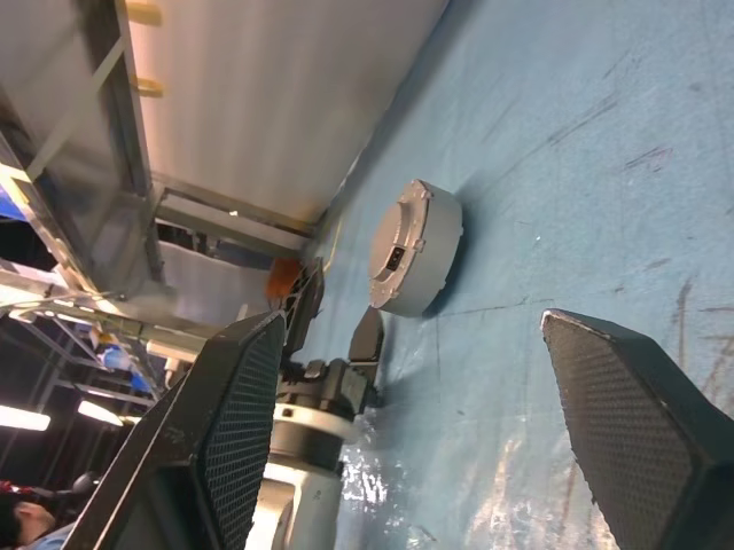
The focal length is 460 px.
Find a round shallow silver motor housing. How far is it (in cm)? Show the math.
Position in the image: (419, 232)
Edges: (390, 311), (436, 187)
Span in pixels = sqrt((436 - 390)**2 + (311 - 187)**2) = 132 px
True span ~ 8.7 cm
Distance = focal length * true span / span in pixels = 460 * 8.7 / 132 = 30.3 cm
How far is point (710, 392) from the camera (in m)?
0.125
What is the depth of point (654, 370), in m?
0.071
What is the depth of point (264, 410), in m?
0.088
